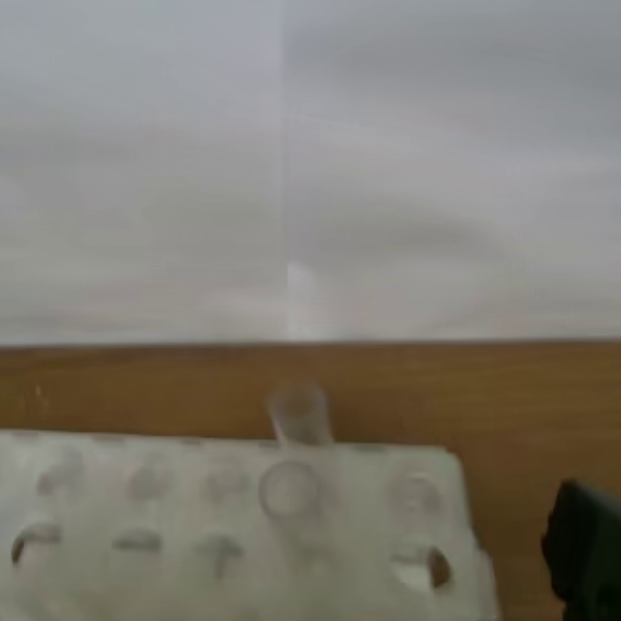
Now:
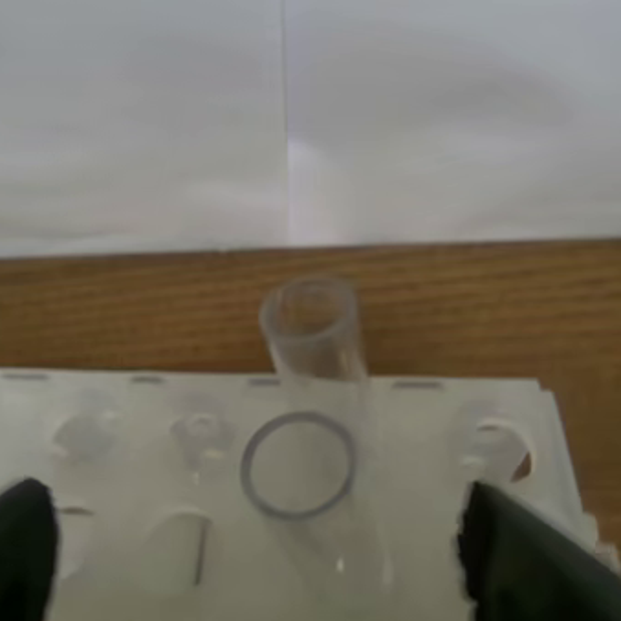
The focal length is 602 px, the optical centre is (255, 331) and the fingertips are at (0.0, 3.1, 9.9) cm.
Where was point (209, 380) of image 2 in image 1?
[232, 443]
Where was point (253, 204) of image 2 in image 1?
[259, 309]
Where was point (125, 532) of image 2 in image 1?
[175, 544]
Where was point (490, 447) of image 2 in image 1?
[416, 492]
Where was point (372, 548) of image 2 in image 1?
[335, 556]
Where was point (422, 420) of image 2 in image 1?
[371, 473]
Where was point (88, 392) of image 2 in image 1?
[152, 451]
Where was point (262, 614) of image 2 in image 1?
[266, 594]
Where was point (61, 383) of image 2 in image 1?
[132, 444]
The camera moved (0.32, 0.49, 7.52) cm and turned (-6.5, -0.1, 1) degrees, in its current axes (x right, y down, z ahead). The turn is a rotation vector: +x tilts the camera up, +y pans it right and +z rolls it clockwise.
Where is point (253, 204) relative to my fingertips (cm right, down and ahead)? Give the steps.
In image 1: (259, 309)
Lens distortion: small
Corrected for the turn = (259, 309) rotated by (6.5, 0.1, -1) degrees = (259, 240)
Disparity in y = 240 - 204 = 36 px
Pixels from centre = 240 - 331 = -91 px
Depth = (focal length * move down - pixels from centre * move ahead) / disparity = (602 * 0.49 - (-91) * 7.52) / 36 = (294.98 - (-684.32)) / 36 = 979.3 / 36 = 27.2 cm
Right of the camera = (x - centre x) * depth / focal length = (253 - 255) * 27.2 / 602 = -0.1 cm
Down from the camera = (y - centre y) * depth / focal length = (204 - 331) * 27.2 / 602 = -5.7 cm
From the fingertips = (right, down, depth) - fingertips = (-0.1, -5.7, 27.2) - (0.0, 3.1, 9.9) = (-0.1, -8.8, 17.3) cm
Would closing now pinch that exact spot? no
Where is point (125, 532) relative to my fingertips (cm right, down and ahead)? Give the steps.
In image 1: (175, 544)
Lens distortion: small
Corrected for the turn = (175, 544) rotated by (6.5, 0.1, -1) degrees = (182, 471)
Disparity in y = 471 - 532 = -61 px
Pixels from centre = 471 - 331 = 140 px
Depth = (focal length * move down - pixels from centre * move ahead) / disparity = (602 * 0.49 - 140 * 7.52) / (-61) = (294.98 - 1052.8) / (-61) = -757.82 / (-61) = 12.4 cm
Right of the camera = (x - centre x) * depth / focal length = (125 - 255) * 12.4 / 602 = -2.7 cm
Down from the camera = (y - centre y) * depth / focal length = (532 - 331) * 12.4 / 602 = 4.1 cm
From the fingertips = (right, down, depth) - fingertips = (-2.7, 4.1, 12.4) - (0.0, 3.1, 9.9) = (-2.7, 1.0, 2.5) cm
Would closing now pinch that exact spot? no
